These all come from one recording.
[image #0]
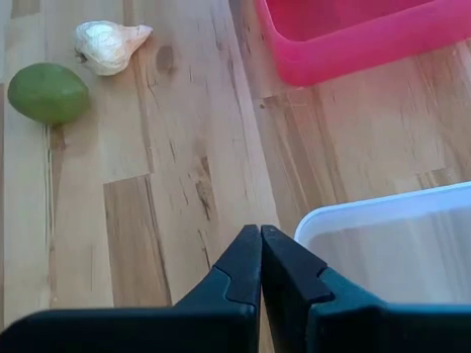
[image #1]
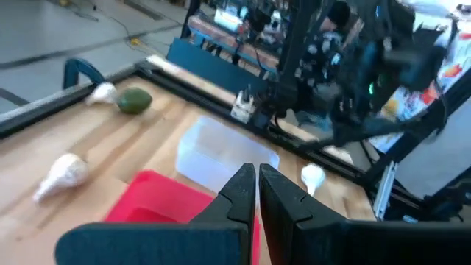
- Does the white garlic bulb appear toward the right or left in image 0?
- left
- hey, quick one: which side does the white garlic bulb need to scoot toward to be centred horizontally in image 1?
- left
